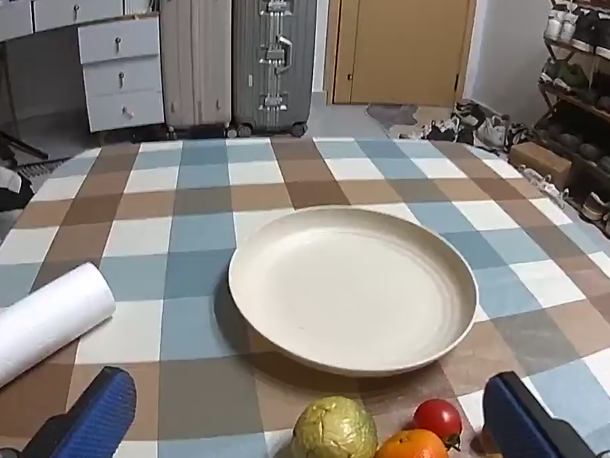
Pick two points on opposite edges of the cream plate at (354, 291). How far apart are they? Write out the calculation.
Physical size ≈ 22.7 cm
Edge pixels: (230, 266), (473, 315)
Apparent size = √((473 − 230)² + (315 − 266)²) = 248 px
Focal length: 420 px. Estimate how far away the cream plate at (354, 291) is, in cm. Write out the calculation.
Distance = focal length × physical size ÷ apparent size = 420 × 22.7 ÷ 248 = 38.4 cm
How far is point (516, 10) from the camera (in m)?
2.574
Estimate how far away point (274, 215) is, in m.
0.514
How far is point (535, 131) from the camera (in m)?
2.099
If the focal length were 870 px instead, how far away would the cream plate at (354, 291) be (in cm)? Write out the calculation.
Distance = focal length × physical size ÷ apparent size = 870 × 22.7 ÷ 248 = 79.6 cm
